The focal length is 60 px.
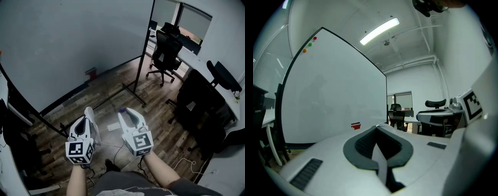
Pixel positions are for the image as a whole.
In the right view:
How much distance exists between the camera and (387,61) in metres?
2.65

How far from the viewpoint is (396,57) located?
92.25 inches

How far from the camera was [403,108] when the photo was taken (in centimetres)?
229.3

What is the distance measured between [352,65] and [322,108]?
1.448 feet

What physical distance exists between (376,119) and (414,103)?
1.94 metres

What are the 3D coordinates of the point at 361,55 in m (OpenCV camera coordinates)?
(-0.163, -0.505, 0.590)

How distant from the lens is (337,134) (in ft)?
1.08

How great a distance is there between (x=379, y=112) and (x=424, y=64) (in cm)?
271.1

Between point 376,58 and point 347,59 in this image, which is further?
point 376,58

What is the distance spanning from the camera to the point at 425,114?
0.416 feet

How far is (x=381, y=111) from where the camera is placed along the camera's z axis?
856 millimetres

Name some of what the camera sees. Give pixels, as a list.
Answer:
- paper [381, 162]

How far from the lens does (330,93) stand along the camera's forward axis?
32.8 centimetres

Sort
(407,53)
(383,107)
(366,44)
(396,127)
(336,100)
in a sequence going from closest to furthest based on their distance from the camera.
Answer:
(336,100) < (383,107) < (396,127) < (366,44) < (407,53)

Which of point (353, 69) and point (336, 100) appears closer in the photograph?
point (336, 100)

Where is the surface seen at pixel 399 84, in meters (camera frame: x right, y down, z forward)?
(1.097, -0.590, 2.430)

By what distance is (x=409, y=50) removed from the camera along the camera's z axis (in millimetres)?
1863

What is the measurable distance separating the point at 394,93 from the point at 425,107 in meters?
1.35
